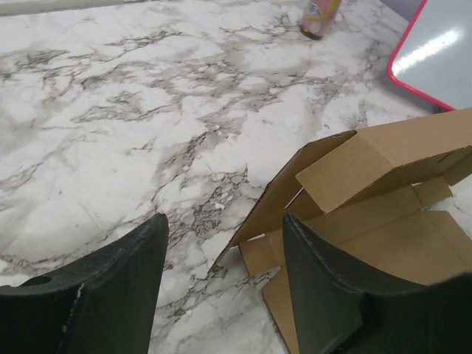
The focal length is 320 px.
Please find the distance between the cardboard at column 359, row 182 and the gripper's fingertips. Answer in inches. 2.7 inches
